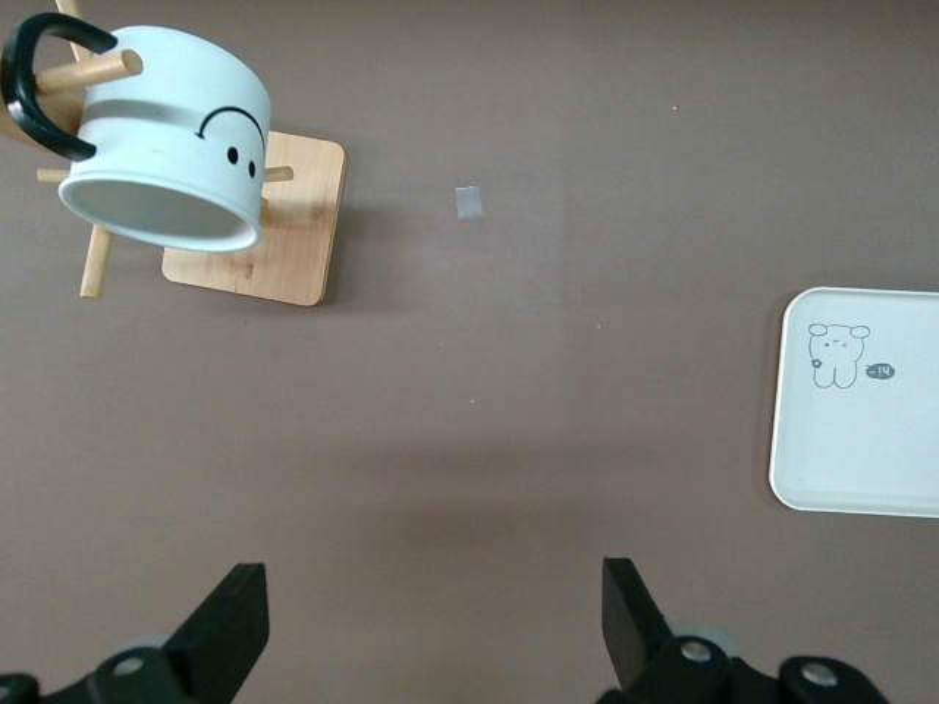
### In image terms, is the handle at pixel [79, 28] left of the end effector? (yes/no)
Yes

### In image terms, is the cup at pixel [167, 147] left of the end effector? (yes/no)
Yes

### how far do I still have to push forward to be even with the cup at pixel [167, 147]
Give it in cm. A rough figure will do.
12 centimeters

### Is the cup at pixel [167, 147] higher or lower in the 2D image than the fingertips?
Higher

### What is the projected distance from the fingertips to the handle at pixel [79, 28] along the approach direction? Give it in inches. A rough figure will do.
5 inches

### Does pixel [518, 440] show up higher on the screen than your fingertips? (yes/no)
Yes

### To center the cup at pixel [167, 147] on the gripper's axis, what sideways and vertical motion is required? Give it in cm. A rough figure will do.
14 centimeters left / 15 centimeters up

